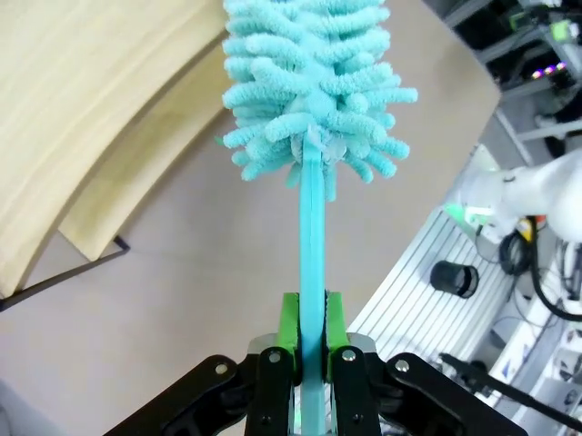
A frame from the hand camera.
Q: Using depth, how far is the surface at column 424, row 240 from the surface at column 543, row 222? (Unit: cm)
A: I get 42.7 centimeters.
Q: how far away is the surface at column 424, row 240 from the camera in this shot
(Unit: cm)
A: Roughly 76.5 centimeters from the viewpoint.
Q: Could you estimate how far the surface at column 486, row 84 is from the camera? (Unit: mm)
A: 644 millimeters or so.
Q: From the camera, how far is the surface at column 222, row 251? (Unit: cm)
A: Roughly 51.4 centimeters.
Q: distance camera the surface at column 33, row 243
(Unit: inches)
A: 5.9 inches from the camera.
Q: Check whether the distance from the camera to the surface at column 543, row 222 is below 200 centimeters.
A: Yes
